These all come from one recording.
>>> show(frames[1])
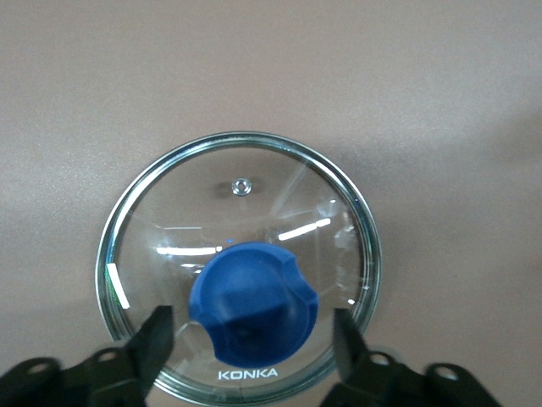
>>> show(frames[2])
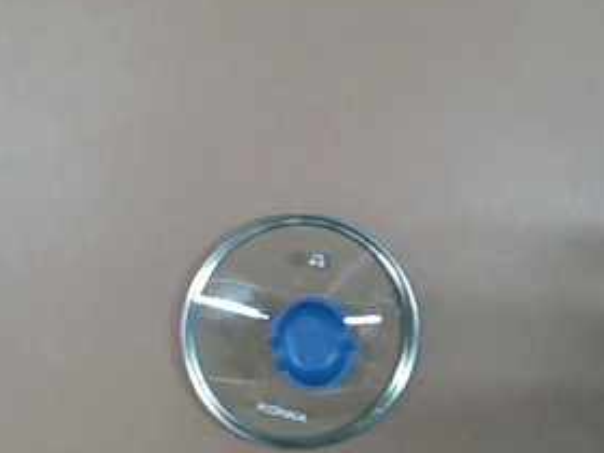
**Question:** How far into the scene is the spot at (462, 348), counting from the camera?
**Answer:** around 64 cm

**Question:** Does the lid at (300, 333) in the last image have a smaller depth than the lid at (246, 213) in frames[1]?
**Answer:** no

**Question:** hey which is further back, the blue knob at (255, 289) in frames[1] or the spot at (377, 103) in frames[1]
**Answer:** the spot at (377, 103) in frames[1]

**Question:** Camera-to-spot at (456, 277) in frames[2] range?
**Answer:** around 63 cm

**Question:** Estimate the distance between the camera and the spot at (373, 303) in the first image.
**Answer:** around 22 cm

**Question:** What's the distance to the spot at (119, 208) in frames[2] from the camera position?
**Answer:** around 59 cm

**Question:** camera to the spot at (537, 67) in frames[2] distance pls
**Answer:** around 64 cm

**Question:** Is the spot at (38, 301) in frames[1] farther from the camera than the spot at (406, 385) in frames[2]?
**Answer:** no

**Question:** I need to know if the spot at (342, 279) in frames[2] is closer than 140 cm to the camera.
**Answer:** yes

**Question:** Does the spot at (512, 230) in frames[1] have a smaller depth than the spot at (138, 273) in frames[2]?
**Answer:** yes

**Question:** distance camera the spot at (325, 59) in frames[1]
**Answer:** around 20 cm

